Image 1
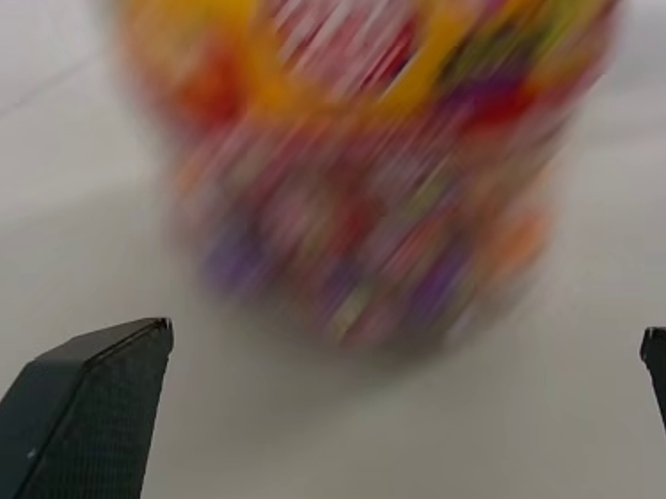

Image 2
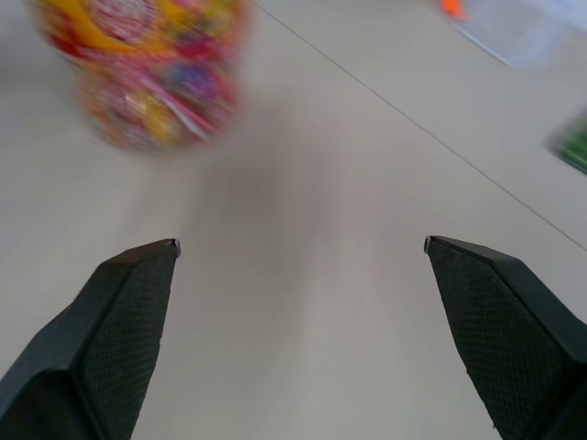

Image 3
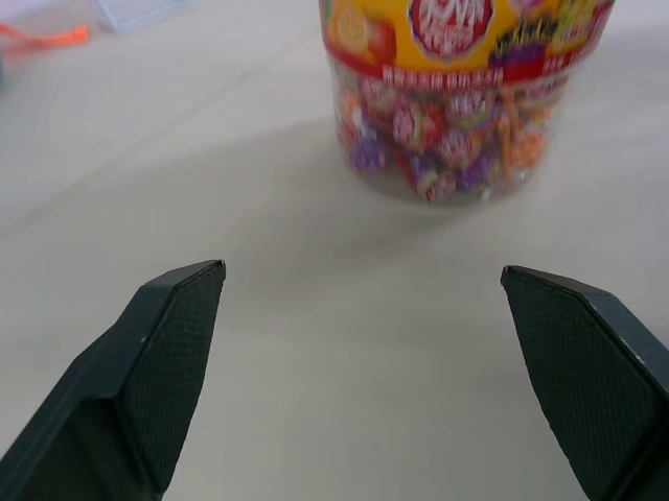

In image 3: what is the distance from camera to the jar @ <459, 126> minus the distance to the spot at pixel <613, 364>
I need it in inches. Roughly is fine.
Approximately 5 inches.
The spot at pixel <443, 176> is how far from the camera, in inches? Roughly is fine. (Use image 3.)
Approximately 8 inches.
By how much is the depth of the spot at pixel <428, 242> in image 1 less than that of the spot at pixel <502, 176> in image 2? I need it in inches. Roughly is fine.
5 inches.
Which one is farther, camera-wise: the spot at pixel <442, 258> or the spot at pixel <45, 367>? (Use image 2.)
The spot at pixel <442, 258>.
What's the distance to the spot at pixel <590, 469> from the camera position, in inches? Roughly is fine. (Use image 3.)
Approximately 3 inches.
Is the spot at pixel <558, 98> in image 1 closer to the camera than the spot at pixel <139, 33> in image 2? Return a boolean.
True
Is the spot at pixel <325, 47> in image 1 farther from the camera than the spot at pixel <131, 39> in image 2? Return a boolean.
False
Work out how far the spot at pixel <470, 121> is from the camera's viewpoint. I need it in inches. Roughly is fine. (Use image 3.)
Approximately 7 inches.
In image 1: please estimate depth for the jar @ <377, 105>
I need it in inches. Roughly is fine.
Approximately 6 inches.
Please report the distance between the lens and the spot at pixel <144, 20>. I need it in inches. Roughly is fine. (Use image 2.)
Approximately 7 inches.
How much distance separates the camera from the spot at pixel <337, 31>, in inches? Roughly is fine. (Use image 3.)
Approximately 7 inches.
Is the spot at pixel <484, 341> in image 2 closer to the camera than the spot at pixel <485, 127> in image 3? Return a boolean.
True
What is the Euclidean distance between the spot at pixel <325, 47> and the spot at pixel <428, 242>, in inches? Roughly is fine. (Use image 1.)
Approximately 2 inches.
